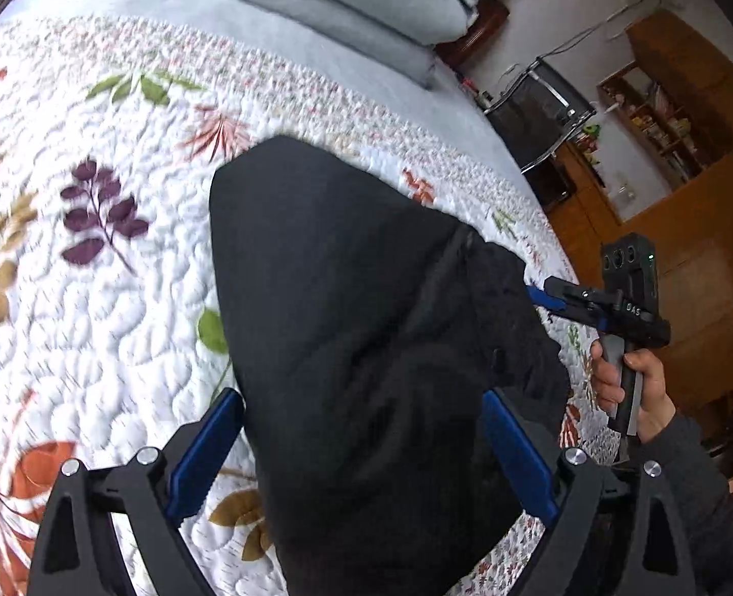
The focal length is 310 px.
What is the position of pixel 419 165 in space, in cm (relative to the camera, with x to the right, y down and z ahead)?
(8.4, -21.1, 46.2)

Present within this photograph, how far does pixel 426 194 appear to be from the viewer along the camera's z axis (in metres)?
0.426

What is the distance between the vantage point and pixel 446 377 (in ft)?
0.500

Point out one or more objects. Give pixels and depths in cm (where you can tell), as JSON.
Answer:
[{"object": "black chair", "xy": [538, 117], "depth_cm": 113.8}, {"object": "floral quilt", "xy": [81, 289]}, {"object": "wooden cabinet", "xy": [690, 152]}, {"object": "black pants", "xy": [360, 341]}]

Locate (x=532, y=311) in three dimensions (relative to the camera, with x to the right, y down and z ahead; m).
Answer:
(0.156, 0.012, 0.264)

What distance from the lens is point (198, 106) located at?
0.766ft

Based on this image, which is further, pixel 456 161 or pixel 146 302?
pixel 456 161

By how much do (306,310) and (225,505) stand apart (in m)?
0.107

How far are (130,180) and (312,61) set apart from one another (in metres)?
0.450

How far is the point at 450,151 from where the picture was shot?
0.579 meters

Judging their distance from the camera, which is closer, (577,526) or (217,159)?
(577,526)

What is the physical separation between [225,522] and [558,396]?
0.285 meters

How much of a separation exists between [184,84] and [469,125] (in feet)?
2.774

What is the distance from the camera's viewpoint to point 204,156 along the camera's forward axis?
8.52 inches

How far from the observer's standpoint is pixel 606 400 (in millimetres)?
262

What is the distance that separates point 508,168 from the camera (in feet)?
2.864

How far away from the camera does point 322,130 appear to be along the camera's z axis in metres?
0.350

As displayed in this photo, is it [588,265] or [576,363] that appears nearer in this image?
[576,363]
